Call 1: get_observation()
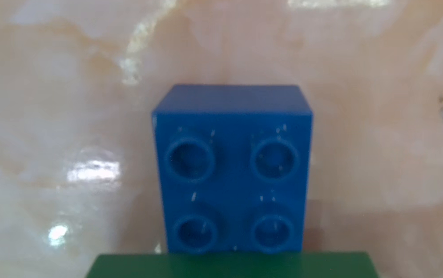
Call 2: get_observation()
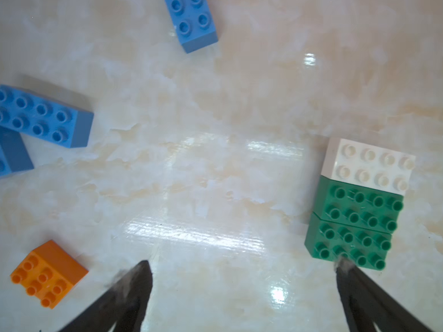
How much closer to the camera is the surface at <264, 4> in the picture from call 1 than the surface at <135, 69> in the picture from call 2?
11.5 cm.

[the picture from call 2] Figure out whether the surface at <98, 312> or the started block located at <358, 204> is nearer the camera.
The surface at <98, 312>.

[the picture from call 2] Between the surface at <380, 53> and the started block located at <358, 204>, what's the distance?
13.7 cm.

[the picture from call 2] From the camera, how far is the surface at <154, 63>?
18.3 cm.

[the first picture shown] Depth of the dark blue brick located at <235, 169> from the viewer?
6.7 cm.

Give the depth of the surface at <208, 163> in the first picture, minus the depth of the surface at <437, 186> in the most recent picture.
-11.4 cm.

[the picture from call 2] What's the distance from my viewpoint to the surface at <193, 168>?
19.3 cm.

